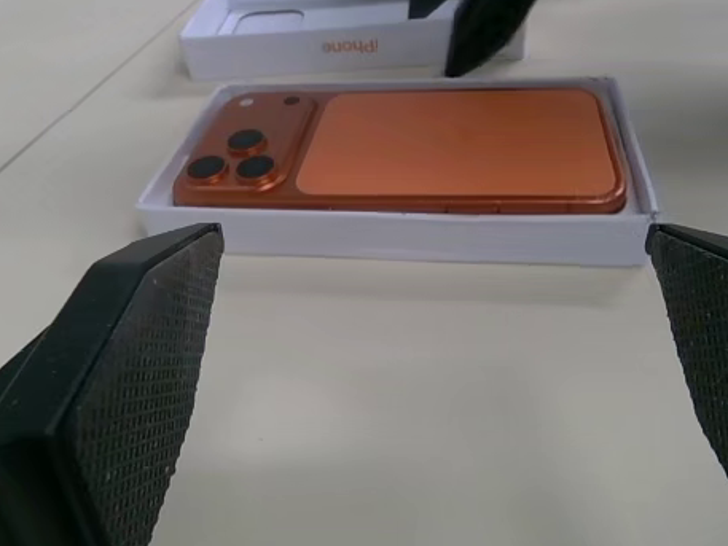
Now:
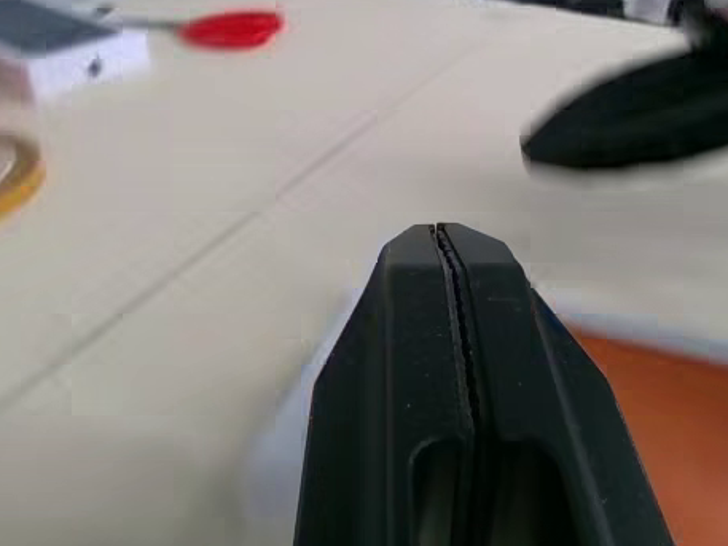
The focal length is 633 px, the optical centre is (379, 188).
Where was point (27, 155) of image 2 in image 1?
out of view
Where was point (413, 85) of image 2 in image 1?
out of view
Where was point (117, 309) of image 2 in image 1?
[2, 154]
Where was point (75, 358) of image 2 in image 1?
out of view
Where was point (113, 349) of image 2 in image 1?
[6, 177]
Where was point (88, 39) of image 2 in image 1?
out of view
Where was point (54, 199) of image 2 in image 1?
out of view
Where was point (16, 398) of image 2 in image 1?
out of view
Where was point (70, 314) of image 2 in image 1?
out of view
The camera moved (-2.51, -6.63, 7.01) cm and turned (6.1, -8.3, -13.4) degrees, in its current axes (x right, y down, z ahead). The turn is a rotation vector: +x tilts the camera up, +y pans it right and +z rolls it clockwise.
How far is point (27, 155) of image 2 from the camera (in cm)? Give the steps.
Same point in image 1: out of view, so can't triangulate
Estimated depth: about 33.4 cm
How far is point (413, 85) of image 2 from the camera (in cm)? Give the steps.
Same point in image 1: out of view, so can't triangulate
Estimated depth: about 45.2 cm
